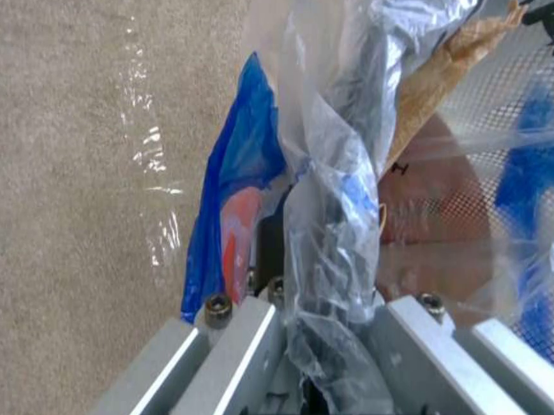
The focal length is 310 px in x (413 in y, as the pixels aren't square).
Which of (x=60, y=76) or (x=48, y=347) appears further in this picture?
(x=60, y=76)

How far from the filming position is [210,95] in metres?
0.463

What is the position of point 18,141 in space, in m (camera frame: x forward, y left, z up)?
(0.345, 0.292, 0.056)

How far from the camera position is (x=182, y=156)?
0.425 m

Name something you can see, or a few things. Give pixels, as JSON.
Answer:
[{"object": "clear bag", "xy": [329, 194]}]

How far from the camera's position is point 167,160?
416 mm

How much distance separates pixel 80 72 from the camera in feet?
1.275

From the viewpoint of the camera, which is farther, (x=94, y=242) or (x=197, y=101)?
(x=197, y=101)

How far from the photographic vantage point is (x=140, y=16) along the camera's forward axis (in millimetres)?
438

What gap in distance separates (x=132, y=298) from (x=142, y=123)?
171 mm

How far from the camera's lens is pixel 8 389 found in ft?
0.991

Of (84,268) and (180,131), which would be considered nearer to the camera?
(84,268)

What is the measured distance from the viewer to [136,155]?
40.0 cm

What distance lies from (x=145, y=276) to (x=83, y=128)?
6.17 inches

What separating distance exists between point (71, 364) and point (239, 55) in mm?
389

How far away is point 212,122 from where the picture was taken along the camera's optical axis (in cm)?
45.7

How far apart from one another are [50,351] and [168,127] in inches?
9.45

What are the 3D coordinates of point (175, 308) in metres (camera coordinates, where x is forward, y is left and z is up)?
(0.386, 0.127, -0.094)
